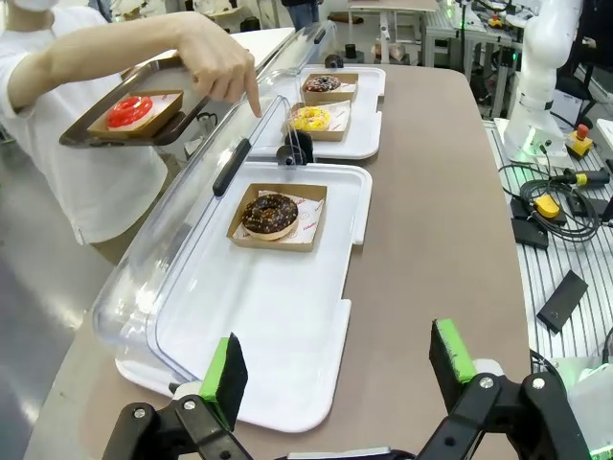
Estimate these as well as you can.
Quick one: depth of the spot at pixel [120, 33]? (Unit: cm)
~34.0cm
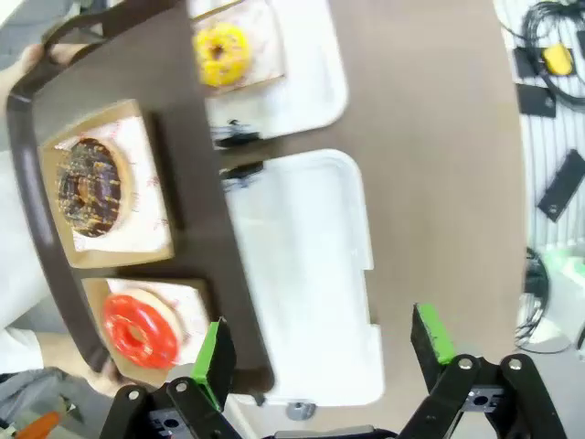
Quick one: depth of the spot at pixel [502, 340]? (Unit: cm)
~48.3cm
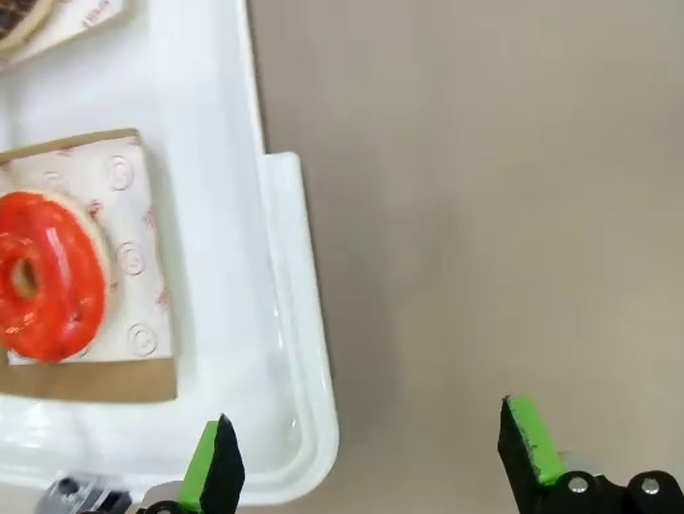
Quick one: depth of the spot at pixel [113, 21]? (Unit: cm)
~21.2cm
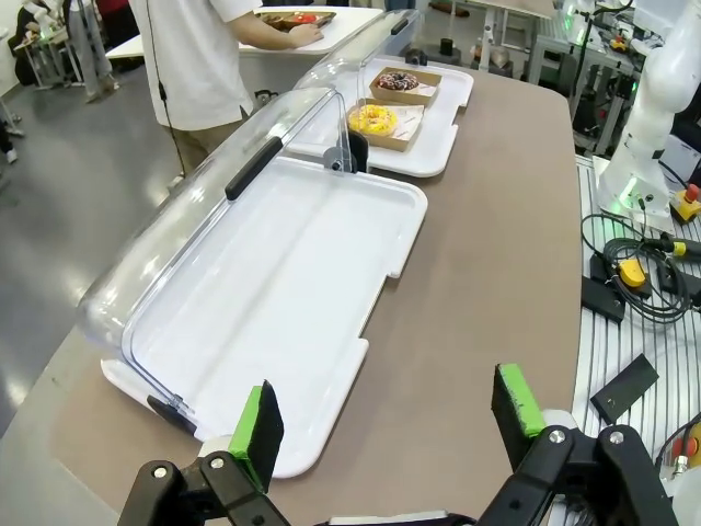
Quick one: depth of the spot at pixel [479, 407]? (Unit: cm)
~41.4cm
